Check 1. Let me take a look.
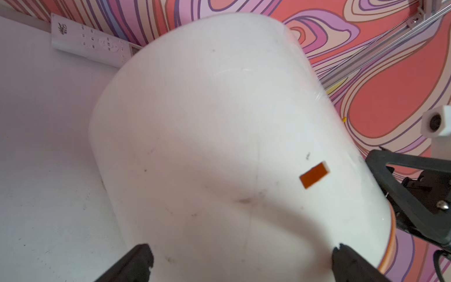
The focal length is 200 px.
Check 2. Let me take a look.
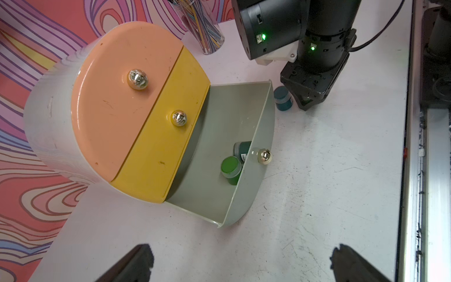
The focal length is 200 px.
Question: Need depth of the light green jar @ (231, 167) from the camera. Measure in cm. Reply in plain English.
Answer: The depth of the light green jar @ (231, 167) is 30.9 cm.

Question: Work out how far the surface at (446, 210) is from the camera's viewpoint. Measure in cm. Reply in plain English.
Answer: The z-distance from the camera to the surface at (446, 210) is 19.9 cm.

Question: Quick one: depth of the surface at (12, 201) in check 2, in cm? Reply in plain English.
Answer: The surface at (12, 201) in check 2 sits 51.3 cm from the camera.

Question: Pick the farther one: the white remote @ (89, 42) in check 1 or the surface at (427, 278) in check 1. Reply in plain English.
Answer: When the white remote @ (89, 42) in check 1 and the surface at (427, 278) in check 1 are compared by camera distance, the farther is the surface at (427, 278) in check 1.

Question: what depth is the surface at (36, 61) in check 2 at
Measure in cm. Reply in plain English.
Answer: The image puts the surface at (36, 61) in check 2 at a depth of 52.9 cm.

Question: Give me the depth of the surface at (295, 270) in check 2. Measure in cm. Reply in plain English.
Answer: Looking through the camera, the surface at (295, 270) in check 2 is about 24.4 cm away.

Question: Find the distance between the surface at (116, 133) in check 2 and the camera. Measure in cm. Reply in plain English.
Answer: By my estimate, the surface at (116, 133) in check 2 is 23.4 cm from the camera.

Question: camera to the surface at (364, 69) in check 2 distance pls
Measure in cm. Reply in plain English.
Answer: Along the camera's viewing axis, the surface at (364, 69) in check 2 is 33.6 cm out.

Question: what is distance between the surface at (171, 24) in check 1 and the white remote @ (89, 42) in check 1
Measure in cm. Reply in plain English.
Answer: A string stretched from the surface at (171, 24) in check 1 to the white remote @ (89, 42) in check 1 would measure 13.6 cm.

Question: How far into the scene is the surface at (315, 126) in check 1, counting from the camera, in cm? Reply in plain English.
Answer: The surface at (315, 126) in check 1 sits 11.2 cm from the camera.

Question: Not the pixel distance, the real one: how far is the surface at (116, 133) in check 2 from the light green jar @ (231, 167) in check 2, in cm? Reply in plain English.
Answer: The straight-line distance between the surface at (116, 133) in check 2 and the light green jar @ (231, 167) in check 2 is 16.0 cm.

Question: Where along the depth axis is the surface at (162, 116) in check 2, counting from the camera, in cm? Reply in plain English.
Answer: The estimated depth of the surface at (162, 116) in check 2 from the camera is 28.4 cm.

